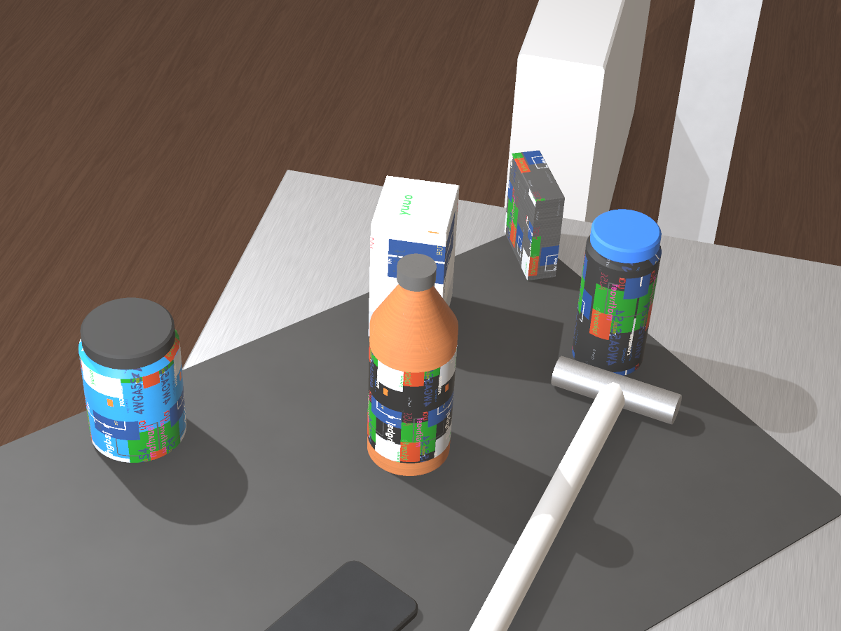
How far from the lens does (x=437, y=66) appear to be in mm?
3440

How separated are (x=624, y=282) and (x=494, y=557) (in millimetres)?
258

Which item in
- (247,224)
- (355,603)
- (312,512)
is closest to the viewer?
(355,603)

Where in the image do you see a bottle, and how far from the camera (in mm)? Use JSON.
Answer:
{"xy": [411, 373], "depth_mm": 1242}

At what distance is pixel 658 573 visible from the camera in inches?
49.17

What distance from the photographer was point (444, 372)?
125.6 centimetres

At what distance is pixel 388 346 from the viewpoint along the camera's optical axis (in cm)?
123.3

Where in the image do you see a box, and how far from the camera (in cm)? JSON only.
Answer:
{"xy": [534, 214], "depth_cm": 146.3}

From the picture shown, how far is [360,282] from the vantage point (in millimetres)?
1506

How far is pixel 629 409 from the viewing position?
1.377 metres

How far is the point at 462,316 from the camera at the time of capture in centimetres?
147.2

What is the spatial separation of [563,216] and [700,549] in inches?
47.45

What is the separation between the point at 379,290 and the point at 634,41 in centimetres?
158.1

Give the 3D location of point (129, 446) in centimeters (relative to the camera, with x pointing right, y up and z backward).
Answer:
(-23.6, -10.7, -129.7)

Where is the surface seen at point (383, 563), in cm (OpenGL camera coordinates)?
(-2.9, -19.3, -124.6)

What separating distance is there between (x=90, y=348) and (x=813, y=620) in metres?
0.594

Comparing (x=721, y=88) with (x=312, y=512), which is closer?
(x=312, y=512)

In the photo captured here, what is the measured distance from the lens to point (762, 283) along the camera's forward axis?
1.528 meters

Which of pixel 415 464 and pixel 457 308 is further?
pixel 457 308
